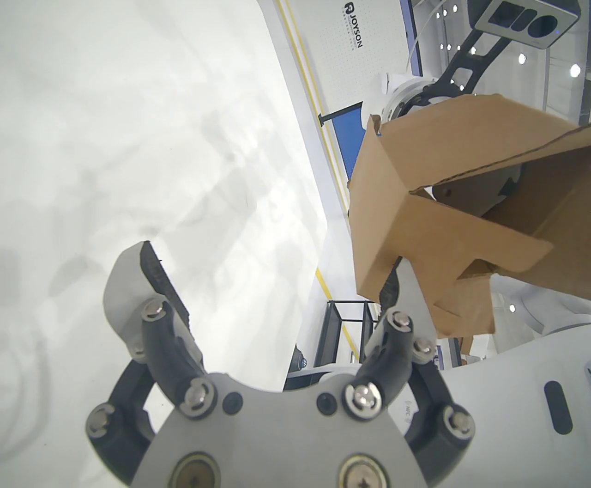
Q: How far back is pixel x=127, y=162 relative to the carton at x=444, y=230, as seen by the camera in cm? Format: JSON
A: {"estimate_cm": 8.8}
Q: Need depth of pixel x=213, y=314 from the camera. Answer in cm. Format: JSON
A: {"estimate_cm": 26.6}
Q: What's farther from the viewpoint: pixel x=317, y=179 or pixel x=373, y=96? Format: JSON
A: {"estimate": "pixel x=317, y=179"}
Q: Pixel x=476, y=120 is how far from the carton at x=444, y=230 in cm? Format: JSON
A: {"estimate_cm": 6.8}
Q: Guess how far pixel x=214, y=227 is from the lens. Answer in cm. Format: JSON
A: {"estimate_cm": 28.1}
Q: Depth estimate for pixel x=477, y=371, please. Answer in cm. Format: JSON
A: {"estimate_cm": 36.8}
